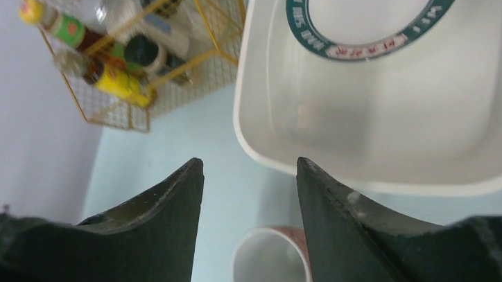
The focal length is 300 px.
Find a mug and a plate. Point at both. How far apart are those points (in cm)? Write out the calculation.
Mug: pixel (271, 271), depth ≈ 31.3 cm
Plate: pixel (365, 6), depth ≈ 35.7 cm
Offset in the image plane ≈ 32.0 cm
Depth offset = 35.7 - 31.3 = 4.4 cm
Distance = sqrt(offset in the image plane^2 + depth offset^2) = sqrt(32.0^2 + 4.4^2) = 32.3 cm
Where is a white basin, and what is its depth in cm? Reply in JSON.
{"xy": [416, 122], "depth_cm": 31.1}
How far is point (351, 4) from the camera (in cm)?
36.7
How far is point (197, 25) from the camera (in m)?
0.405
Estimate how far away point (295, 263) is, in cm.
34.7
